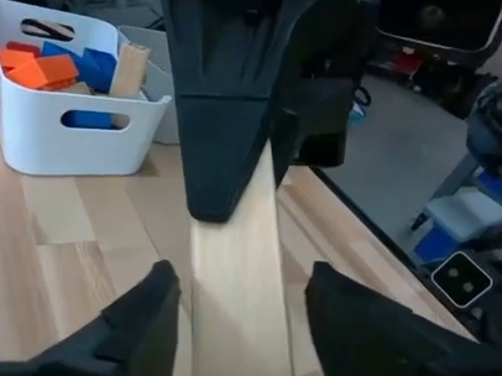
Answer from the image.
Input: how much left or right till im lined up with the tray located at (71,136)
[cm] Leave out the unit. Positive means right.
Output: -11.9
Input: Compute the depth of the tray located at (71,136) in camera coordinates. [cm] Leave out the unit.
Output: 32.4
